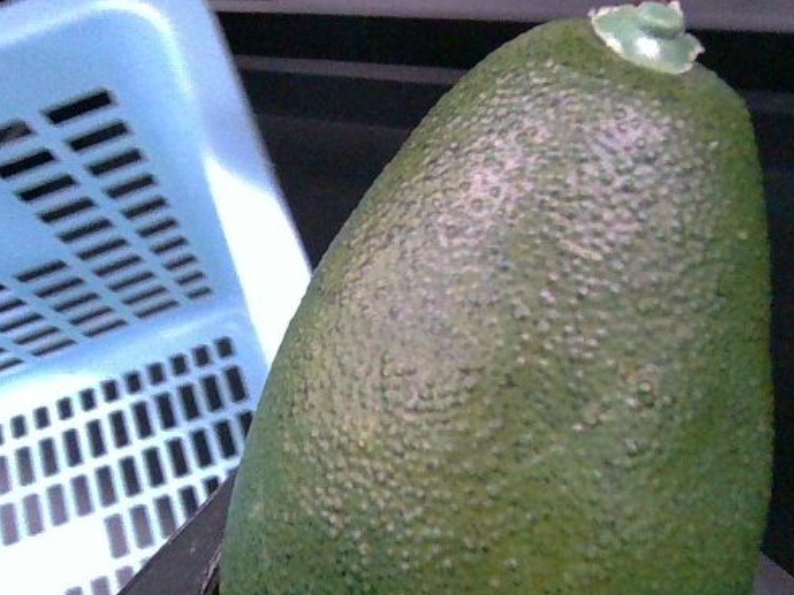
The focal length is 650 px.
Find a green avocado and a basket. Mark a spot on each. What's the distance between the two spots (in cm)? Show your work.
Green avocado: at (515, 405), depth ≈ 5.7 cm
Basket: at (70, 178), depth ≈ 26.3 cm
Difference across the image ≈ 15.9 cm
Depth difference = 26.3 − 5.7 = 20.6 cm
Distance = √(difference across the image² + depth difference²) = √(15.9² + 20.6²) = 26.0 cm
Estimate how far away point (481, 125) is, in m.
0.065
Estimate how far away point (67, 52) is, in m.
0.217
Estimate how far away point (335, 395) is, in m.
0.062
